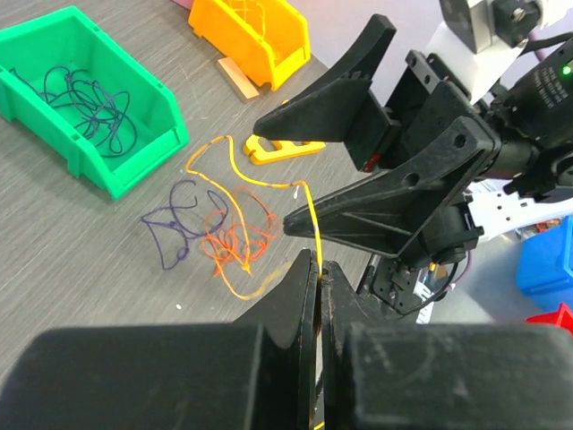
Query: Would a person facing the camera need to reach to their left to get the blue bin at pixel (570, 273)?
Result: Yes
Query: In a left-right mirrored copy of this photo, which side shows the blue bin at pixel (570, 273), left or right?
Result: Left
